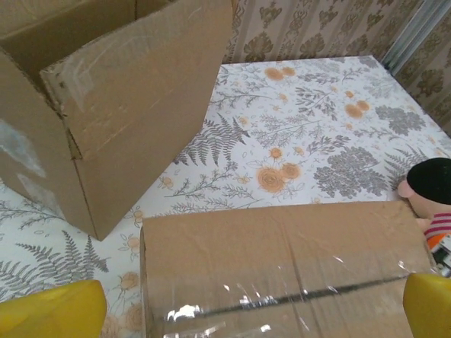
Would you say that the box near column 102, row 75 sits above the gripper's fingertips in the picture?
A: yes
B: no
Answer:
A
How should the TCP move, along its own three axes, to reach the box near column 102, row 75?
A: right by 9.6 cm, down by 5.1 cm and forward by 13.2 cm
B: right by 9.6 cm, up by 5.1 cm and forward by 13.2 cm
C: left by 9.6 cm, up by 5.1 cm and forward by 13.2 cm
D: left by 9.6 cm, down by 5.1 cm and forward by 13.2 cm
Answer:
C
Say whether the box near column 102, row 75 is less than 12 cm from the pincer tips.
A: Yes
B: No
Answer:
B
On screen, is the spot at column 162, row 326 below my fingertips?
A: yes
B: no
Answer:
A
